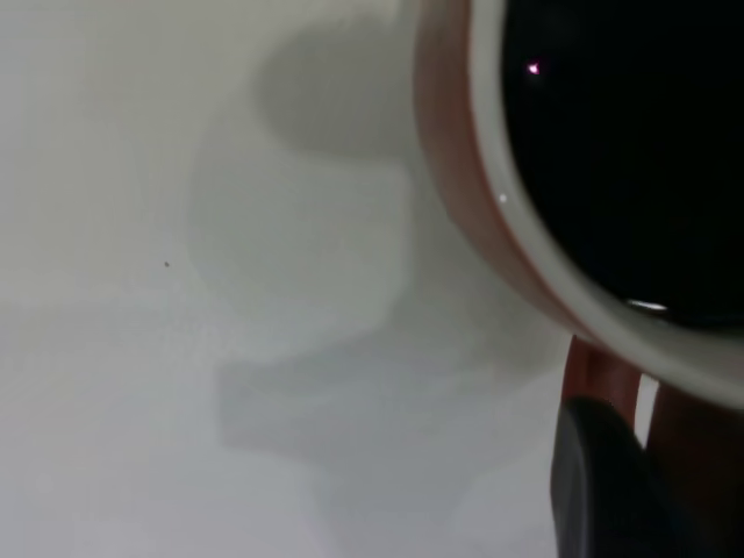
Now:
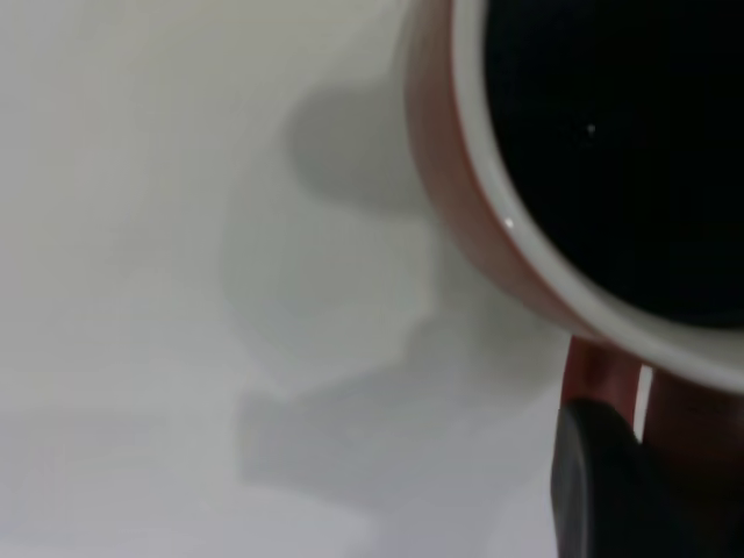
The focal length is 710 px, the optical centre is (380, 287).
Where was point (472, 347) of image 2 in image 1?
out of view
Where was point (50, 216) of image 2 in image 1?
out of view
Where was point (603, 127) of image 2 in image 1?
out of view
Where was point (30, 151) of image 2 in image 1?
out of view
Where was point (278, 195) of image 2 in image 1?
out of view
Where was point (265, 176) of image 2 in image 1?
out of view
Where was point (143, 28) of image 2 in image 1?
out of view
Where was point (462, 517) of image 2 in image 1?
out of view
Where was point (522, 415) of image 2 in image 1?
out of view
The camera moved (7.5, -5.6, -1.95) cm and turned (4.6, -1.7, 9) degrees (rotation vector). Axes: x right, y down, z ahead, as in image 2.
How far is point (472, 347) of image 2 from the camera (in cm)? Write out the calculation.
In image 1: out of view, so can't triangulate
Depth ≈ 18.8 cm
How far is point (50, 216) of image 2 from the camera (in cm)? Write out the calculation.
In image 1: out of view, so can't triangulate
Depth ≈ 19.1 cm
